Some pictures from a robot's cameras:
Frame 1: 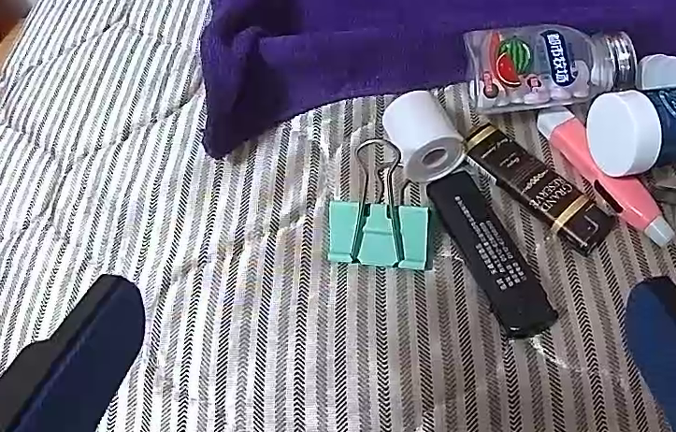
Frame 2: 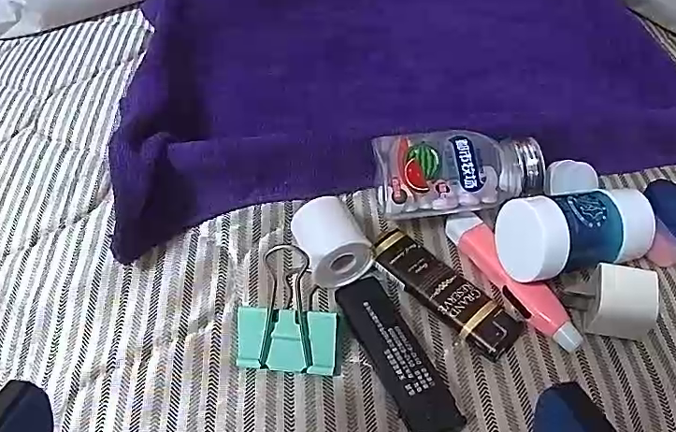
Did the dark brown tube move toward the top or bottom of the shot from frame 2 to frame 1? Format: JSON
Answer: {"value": "top"}
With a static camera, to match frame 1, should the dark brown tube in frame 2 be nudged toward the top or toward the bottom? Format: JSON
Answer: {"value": "toward the top"}
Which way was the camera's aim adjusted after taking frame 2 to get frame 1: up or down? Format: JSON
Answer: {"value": "down"}
